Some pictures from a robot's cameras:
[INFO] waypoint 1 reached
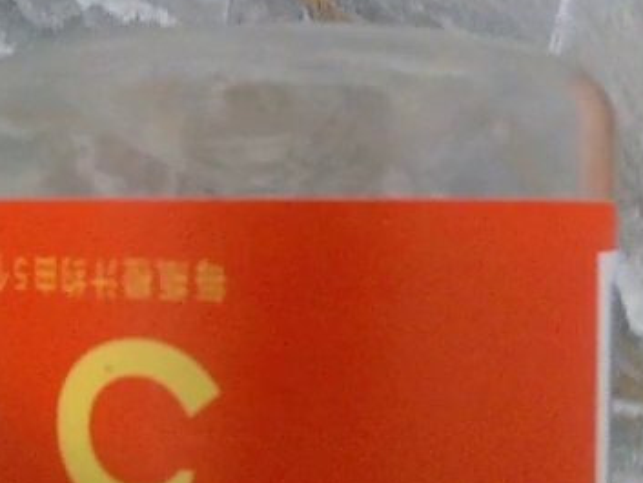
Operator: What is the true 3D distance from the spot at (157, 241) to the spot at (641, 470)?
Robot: Estimated: 10 cm.
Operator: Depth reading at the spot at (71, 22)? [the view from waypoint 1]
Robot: I'd say 10 cm.
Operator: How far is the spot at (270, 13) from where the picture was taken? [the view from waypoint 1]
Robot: Its depth is about 11 cm.
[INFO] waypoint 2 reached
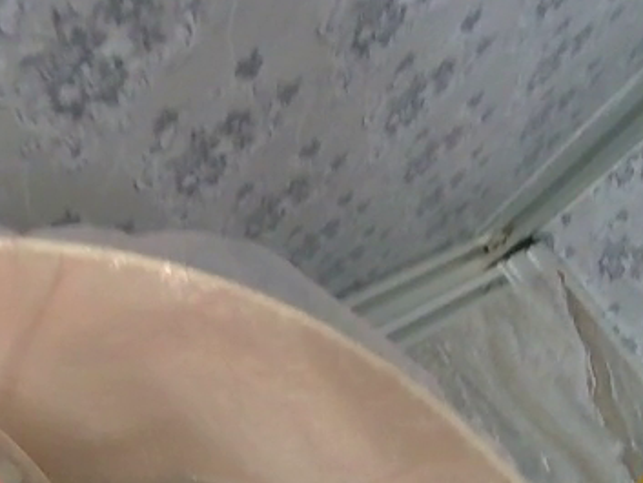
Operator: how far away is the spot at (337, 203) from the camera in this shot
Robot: Roughly 40 cm from the viewpoint.
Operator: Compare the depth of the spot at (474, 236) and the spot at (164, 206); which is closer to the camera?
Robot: Going with the spot at (164, 206).
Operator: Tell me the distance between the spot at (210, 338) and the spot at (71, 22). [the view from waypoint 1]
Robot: Around 7 cm.
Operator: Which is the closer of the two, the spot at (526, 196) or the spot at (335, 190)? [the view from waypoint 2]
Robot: The spot at (335, 190) sits closer.
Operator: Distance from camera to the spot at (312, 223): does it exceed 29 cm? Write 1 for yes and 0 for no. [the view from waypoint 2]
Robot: 1
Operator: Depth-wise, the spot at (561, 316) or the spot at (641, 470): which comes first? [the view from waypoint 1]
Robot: The spot at (561, 316) is closer to the camera.
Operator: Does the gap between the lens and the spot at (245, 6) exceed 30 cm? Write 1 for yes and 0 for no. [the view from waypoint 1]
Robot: 0
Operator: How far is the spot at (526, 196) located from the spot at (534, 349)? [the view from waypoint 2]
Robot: approx 14 cm
